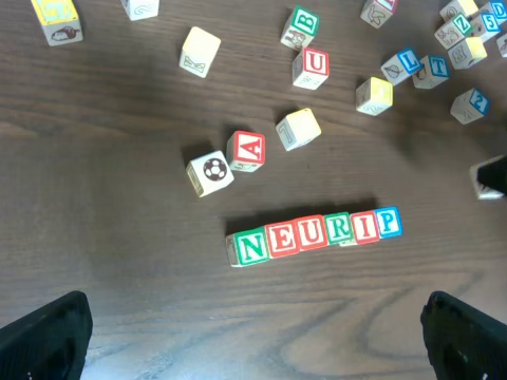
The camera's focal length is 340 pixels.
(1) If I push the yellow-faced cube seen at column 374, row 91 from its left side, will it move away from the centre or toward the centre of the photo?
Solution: away from the centre
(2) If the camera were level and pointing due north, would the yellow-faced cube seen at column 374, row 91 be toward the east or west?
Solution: east
